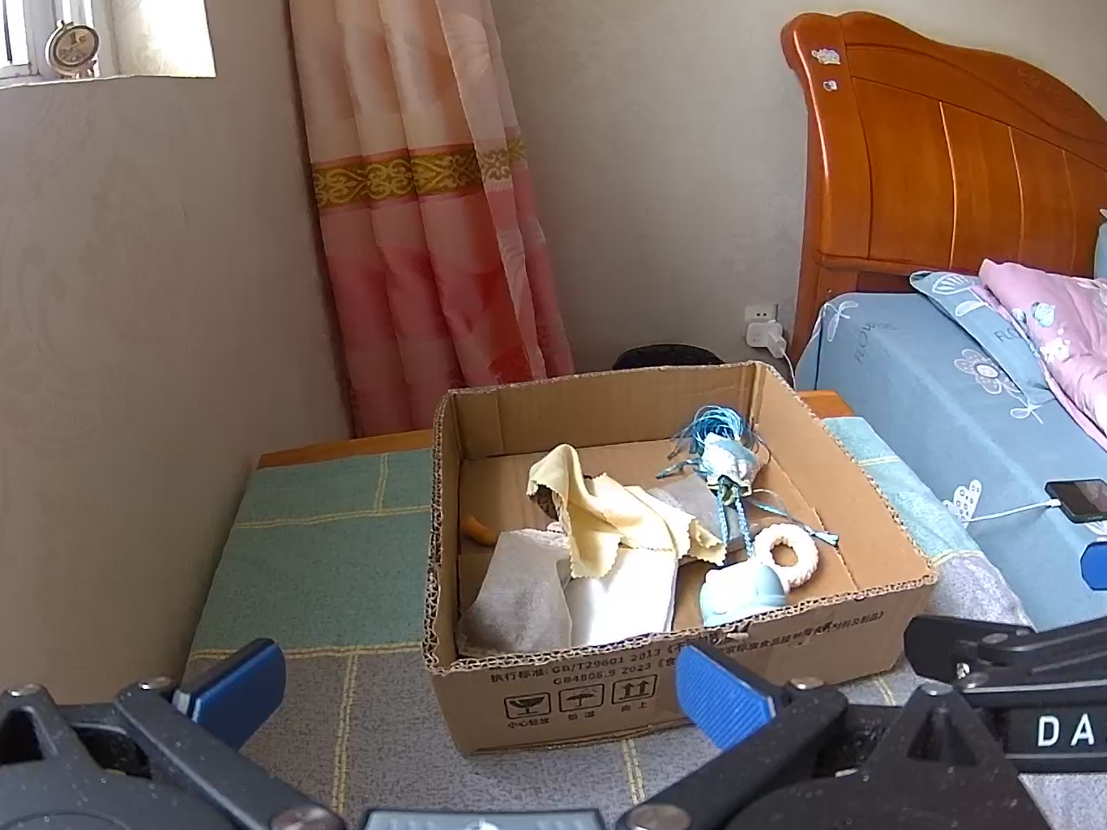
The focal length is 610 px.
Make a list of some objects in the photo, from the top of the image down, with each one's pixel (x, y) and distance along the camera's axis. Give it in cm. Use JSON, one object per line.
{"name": "blue rope toy", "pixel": [720, 444], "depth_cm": 38.9}
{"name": "yellow cloth", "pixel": [601, 515], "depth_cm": 35.0}
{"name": "white ring toy", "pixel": [804, 547], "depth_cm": 32.1}
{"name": "gray cloth", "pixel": [520, 605], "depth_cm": 29.8}
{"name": "brown cardboard box", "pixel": [849, 622], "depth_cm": 23.7}

